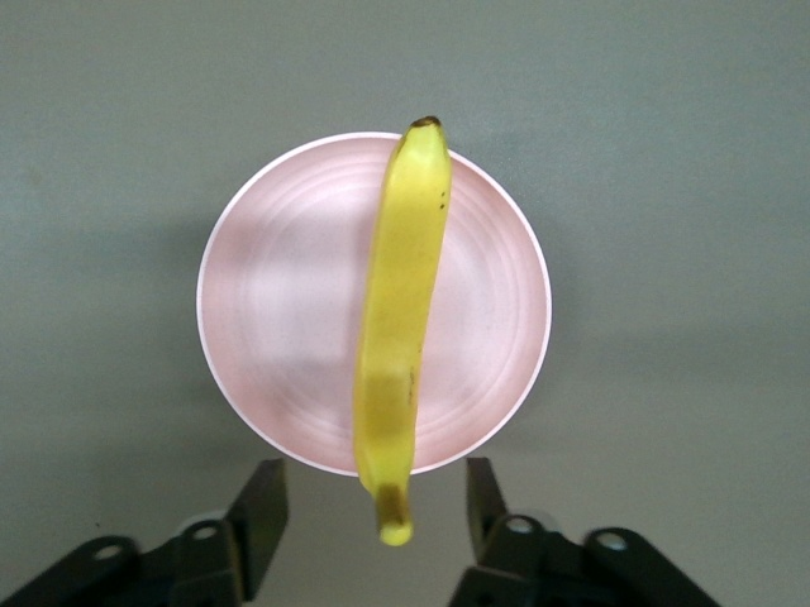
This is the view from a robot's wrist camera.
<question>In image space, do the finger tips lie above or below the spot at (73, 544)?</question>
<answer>above</answer>
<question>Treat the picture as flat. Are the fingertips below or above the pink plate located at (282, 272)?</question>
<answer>below</answer>
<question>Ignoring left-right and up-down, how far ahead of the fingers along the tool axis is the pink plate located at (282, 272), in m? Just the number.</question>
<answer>0.136</answer>
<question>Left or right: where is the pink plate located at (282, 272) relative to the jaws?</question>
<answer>left</answer>
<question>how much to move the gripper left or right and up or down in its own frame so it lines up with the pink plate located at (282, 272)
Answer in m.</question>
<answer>left 0.062, up 0.064</answer>
